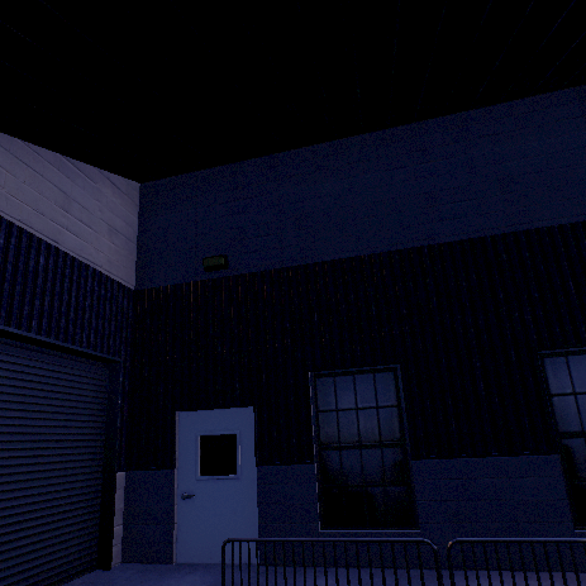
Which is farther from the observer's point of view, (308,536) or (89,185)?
(89,185)

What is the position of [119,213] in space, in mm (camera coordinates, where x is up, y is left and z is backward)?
(1550, 3460, -8212)

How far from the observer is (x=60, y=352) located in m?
6.41

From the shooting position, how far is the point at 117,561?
6.40m

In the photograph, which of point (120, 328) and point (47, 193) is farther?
point (120, 328)

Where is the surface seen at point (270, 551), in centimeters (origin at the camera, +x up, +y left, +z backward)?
(-408, 36, -601)

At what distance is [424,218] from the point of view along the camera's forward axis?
23.9ft

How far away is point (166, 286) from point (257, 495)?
4321 mm

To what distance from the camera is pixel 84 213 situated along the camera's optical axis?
718cm

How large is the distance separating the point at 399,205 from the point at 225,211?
337 cm

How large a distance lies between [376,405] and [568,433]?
2756 mm

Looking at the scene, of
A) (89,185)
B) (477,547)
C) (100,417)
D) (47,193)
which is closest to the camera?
(477,547)

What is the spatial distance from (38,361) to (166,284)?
2.82 m

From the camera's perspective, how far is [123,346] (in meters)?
7.59

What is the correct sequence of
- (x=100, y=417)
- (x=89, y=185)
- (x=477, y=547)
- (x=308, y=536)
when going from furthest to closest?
(x=89, y=185), (x=100, y=417), (x=308, y=536), (x=477, y=547)

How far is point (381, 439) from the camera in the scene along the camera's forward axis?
20.8 feet

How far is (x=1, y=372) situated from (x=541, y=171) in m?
8.79

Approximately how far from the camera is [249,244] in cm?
796

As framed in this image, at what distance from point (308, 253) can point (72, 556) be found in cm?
625

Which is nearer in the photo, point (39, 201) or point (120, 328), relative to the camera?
point (39, 201)

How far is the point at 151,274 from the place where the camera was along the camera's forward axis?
829cm

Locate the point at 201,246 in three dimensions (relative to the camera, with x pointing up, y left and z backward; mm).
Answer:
(902, 1833, -8218)

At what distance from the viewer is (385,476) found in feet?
20.1
